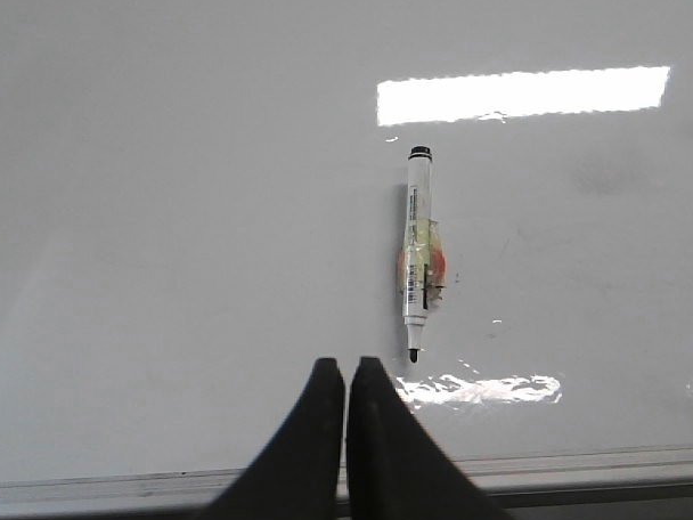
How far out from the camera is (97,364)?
1.111 ft

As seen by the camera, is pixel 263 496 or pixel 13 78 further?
pixel 13 78

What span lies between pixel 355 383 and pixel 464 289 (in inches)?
10.44

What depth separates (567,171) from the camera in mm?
386

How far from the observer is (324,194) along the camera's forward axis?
0.38 m

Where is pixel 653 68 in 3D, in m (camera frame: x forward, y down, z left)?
(0.414, -0.141, -0.227)

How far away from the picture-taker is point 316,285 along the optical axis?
0.36 metres

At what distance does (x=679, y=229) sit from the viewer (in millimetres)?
373

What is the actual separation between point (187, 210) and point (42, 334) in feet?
0.37

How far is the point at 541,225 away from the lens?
0.37m

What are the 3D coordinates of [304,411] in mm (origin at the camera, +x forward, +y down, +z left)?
(92, 24, 7)

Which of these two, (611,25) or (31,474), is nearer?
(31,474)

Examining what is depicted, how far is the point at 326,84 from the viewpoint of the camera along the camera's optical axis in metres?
0.41

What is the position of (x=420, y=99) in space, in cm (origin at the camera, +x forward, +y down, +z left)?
(40.3, -11.6, -5.3)

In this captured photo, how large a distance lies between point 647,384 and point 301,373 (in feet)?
0.68

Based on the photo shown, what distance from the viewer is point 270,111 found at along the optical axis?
0.40 meters

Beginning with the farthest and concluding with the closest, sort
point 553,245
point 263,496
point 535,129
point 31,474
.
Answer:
point 535,129
point 553,245
point 31,474
point 263,496

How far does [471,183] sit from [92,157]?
0.847 feet

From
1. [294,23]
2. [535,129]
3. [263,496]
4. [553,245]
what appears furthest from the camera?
[294,23]

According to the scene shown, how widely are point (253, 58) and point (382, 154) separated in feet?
0.40

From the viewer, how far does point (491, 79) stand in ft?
1.34

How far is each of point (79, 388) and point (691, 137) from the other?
434 mm

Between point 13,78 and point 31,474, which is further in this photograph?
point 13,78
